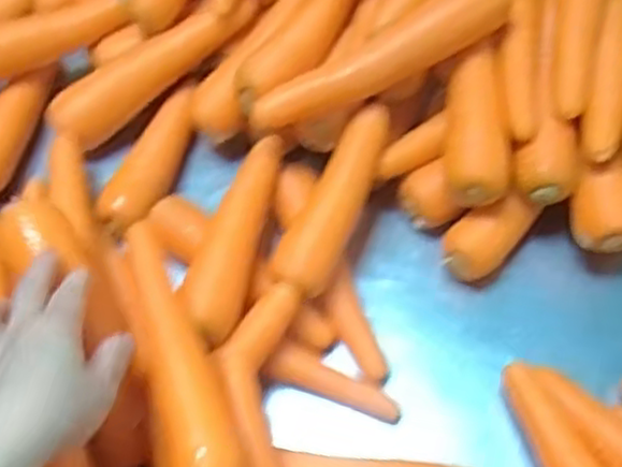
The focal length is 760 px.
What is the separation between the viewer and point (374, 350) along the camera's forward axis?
0.522 m

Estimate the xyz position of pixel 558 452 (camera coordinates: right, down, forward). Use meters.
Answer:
(0.157, 0.139, 0.469)

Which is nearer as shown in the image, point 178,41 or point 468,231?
point 468,231

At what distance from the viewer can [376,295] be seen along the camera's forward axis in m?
0.563

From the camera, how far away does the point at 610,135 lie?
1.727 feet

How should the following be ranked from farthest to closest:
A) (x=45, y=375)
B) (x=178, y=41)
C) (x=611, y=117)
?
(x=178, y=41) > (x=611, y=117) > (x=45, y=375)

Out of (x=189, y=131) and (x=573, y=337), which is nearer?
(x=573, y=337)

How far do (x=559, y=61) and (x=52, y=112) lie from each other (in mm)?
390

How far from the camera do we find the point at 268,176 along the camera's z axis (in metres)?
0.556

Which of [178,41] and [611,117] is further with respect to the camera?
[178,41]

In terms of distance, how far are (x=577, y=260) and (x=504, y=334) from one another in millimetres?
86

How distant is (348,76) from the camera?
537 millimetres

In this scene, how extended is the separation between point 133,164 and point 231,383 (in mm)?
219

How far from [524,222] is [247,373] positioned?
23.4 cm

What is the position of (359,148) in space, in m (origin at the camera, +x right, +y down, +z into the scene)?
(0.034, -0.060, 0.544)

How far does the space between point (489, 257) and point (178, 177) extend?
25.9 cm

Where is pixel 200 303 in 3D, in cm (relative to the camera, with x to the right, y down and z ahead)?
(-7.0, 4.5, 48.0)

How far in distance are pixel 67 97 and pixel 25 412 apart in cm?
33.8

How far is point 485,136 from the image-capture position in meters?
0.534

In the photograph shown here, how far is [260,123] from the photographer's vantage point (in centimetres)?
54.1

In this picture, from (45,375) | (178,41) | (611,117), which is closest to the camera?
(45,375)

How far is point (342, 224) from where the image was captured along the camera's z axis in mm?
525

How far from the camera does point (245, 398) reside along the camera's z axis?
463 millimetres
